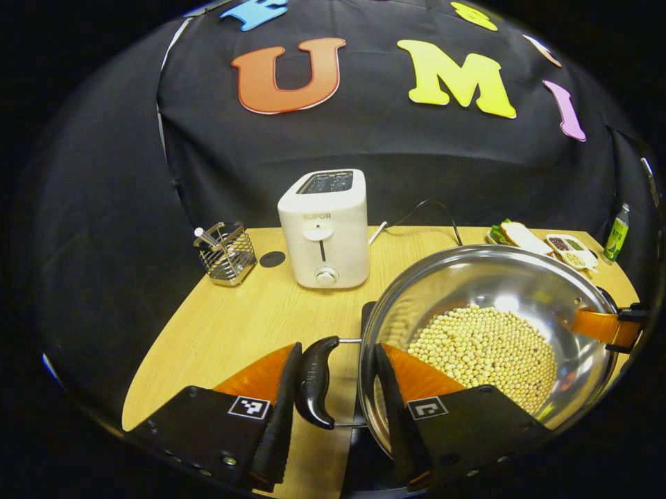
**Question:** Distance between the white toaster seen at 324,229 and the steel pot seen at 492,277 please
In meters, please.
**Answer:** ~0.212 m

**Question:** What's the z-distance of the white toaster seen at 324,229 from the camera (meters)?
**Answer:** ~0.267 m

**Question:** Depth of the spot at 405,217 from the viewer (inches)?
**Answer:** ~22.0 in

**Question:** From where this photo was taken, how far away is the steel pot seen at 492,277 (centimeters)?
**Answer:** ~20.2 cm

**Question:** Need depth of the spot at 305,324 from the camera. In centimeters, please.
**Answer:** ~27.7 cm

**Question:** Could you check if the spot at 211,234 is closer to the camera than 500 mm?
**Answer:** Yes

